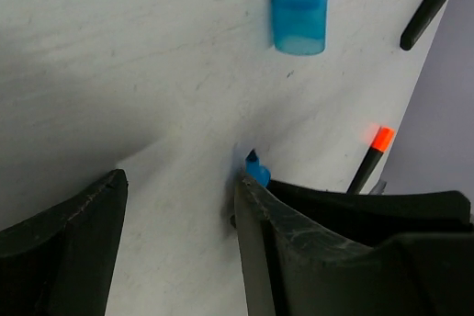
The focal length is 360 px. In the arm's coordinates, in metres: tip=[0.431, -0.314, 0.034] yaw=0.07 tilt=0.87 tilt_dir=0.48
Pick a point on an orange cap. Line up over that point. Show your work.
Orange cap: pixel (382, 141)
Where the gripper would land: (145, 160)
Gap right in the picture ≈ 0.393 m
Gap up in the picture ≈ -0.172 m (measured in the arm's xy plane; from this camera angle, the point appears above the landing spot)
Picture right, in the arm's axes = (cos(yaw), sin(yaw)) = (cos(0.07), sin(0.07)) = (0.998, 0.070)
Picture up, in the arm's axes = (-sin(yaw), cos(yaw)) = (-0.070, 0.998)
Move = gap right × picture right + gap up × picture up = 0.393 × (0.998, 0.070) + (-0.172) × (-0.070, 0.998) = (0.404, -0.144) m
Target = tip + move = (0.431, -0.314) + (0.404, -0.144) = (0.835, -0.458) m
Length of the move = √(0.404² + (-0.144)²) = 0.429 m
Lined up already (within 0.02 m)? 0.429 ≥ 0.02, so no
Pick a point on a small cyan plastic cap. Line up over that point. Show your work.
Small cyan plastic cap: pixel (299, 7)
Where the gripper would land: (145, 160)
Gap right in the picture ≈ 0.091 m
Gap up in the picture ≈ 0.053 m
Picture right, in the arm's axes = (cos(yaw), sin(yaw)) = (cos(0.07), sin(0.07)) = (0.998, 0.070)
Picture up, in the arm's axes = (-sin(yaw), cos(yaw)) = (-0.070, 0.998)
Move = gap right × picture right + gap up × picture up = 0.091 × (0.998, 0.070) + 0.053 × (-0.070, 0.998) = (0.087, 0.059) m
Target = tip + move = (0.431, -0.314) + (0.087, 0.059) = (0.518, -0.255) m
Length of the move = √(0.087² + 0.059²) = 0.105 m
Lined up already (within 0.02 m)? 0.105 ≥ 0.02, so no
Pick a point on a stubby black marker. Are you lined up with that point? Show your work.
Stubby black marker: pixel (434, 0)
Where the gripper would land: (145, 160)
Gap right in the picture ≈ 0.399 m
Gap up in the picture ≈ 0.010 m
Picture right, in the arm's axes = (cos(yaw), sin(yaw)) = (cos(0.07), sin(0.07)) = (0.998, 0.070)
Picture up, in the arm's axes = (-sin(yaw), cos(yaw)) = (-0.070, 0.998)
Move = gap right × picture right + gap up × picture up = 0.399 × (0.998, 0.070) + 0.010 × (-0.070, 0.998) = (0.398, 0.038) m
Target = tip + move = (0.431, -0.314) + (0.398, 0.038) = (0.829, -0.276) m
Length of the move = √(0.398² + 0.038²) = 0.400 m
Lined up (within 0.02 m)? 0.400 ≥ 0.02, so no
